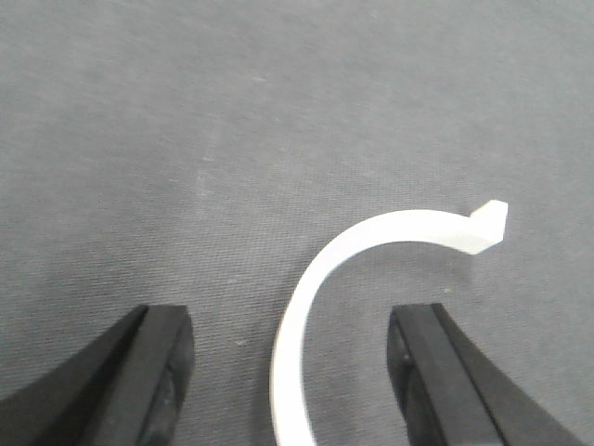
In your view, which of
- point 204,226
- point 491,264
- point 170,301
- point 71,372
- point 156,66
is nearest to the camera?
point 71,372

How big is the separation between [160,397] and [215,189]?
17.2 centimetres

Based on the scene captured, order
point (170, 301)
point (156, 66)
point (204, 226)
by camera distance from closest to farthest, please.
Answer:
1. point (170, 301)
2. point (204, 226)
3. point (156, 66)

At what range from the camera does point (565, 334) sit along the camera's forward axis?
0.246 metres

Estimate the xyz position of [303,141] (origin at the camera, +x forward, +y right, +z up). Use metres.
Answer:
(0.278, 0.012, 0.037)

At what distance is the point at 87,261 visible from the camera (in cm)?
21.3

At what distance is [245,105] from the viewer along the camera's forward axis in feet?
0.930

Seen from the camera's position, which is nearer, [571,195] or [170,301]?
[170,301]

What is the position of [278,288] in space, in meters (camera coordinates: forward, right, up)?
(0.226, -0.003, -0.042)

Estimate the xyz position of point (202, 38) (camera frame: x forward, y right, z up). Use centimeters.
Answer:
(30.6, -5.4, 10.9)

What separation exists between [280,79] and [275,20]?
58mm

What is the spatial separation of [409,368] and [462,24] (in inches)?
14.13

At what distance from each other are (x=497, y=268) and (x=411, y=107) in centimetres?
12.0

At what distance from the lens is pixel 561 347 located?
24.2 cm

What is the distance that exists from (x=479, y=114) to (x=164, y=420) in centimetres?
30.5

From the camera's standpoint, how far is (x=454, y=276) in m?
0.250

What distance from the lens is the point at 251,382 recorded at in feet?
0.658

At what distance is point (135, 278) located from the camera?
21.4 centimetres

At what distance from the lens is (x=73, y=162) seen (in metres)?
0.239

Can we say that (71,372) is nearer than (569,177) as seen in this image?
Yes

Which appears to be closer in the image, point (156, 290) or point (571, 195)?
point (156, 290)

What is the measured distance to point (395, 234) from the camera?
9.61 inches

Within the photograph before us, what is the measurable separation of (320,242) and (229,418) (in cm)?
9.5
